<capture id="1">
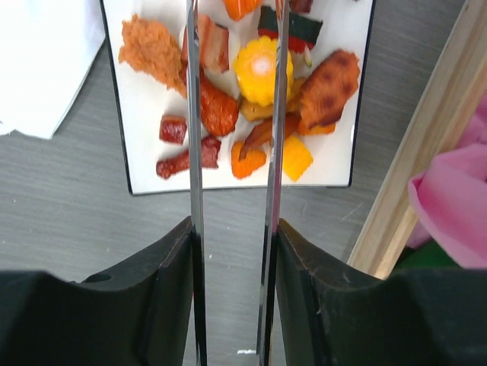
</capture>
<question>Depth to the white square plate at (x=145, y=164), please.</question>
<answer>10.8 inches</answer>
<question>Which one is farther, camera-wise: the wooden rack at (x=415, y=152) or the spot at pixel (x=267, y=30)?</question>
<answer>The wooden rack at (x=415, y=152)</answer>
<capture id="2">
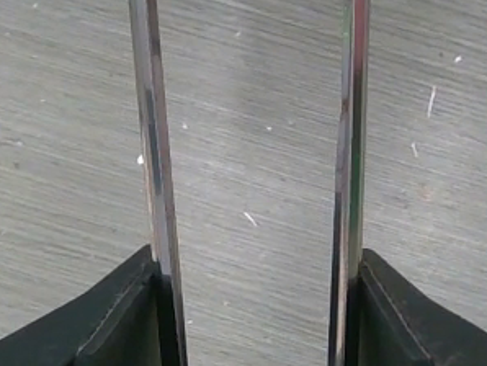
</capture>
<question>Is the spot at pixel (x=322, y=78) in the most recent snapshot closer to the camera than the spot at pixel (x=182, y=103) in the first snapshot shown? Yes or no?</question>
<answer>No</answer>
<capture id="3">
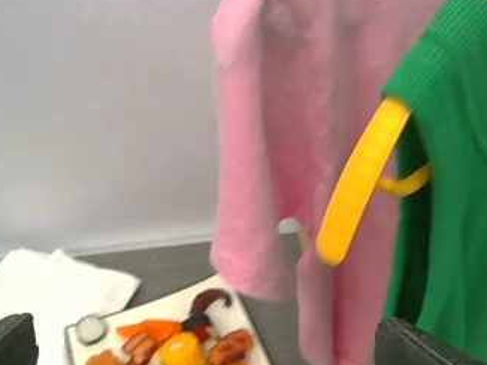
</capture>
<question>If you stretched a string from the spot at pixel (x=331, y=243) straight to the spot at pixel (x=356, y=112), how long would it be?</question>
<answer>6.4 inches</answer>
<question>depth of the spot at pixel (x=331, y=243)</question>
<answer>8.9 inches</answer>
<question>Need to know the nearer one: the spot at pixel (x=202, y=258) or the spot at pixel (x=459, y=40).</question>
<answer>The spot at pixel (x=459, y=40)</answer>
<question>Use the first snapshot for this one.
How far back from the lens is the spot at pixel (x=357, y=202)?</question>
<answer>13.0 inches</answer>
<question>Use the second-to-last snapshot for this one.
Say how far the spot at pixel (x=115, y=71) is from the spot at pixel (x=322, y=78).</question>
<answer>4.3 inches</answer>
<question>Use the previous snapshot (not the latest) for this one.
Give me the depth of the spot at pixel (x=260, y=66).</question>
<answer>13.1 inches</answer>
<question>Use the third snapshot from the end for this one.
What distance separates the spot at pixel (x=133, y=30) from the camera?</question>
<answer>8.3 inches</answer>
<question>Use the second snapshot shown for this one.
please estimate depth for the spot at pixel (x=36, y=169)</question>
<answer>14.0 inches</answer>
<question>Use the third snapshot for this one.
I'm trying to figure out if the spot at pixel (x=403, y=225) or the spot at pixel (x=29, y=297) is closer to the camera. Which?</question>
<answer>The spot at pixel (x=403, y=225)</answer>
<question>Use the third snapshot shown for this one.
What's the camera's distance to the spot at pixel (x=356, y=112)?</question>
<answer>14.6 inches</answer>
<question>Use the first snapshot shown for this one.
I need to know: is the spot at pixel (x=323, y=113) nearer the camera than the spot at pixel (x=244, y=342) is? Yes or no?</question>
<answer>Yes</answer>
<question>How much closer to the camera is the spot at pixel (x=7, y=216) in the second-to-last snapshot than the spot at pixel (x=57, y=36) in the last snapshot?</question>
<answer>11.4 inches</answer>
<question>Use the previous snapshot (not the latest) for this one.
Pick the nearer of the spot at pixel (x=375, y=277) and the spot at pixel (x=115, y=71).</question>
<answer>The spot at pixel (x=375, y=277)</answer>
